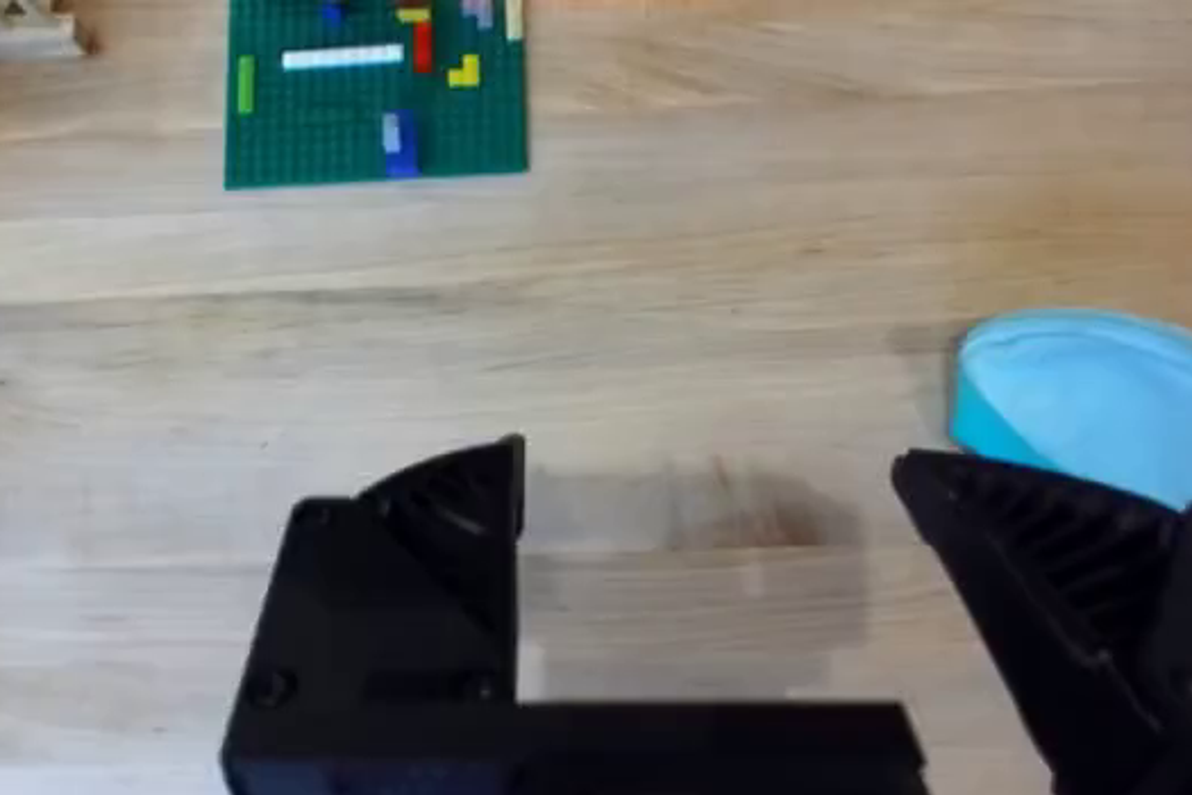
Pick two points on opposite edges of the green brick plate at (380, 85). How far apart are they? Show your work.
Actual size ≈ 16.7 cm
Edges: (225, 95), (527, 95)
Size in the image = 527 - 225 = 302 px
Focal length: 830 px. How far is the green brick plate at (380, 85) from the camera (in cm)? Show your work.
Depth = focal length * actual size / size in the image = 830 * 16.7 / 302 = 45.9 cm
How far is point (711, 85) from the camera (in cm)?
44.0
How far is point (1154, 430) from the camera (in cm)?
32.8
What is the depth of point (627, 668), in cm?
38.3
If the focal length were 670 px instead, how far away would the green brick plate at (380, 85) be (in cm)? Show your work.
Depth = focal length * actual size / size in the image = 670 * 16.7 / 302 = 37.0 cm
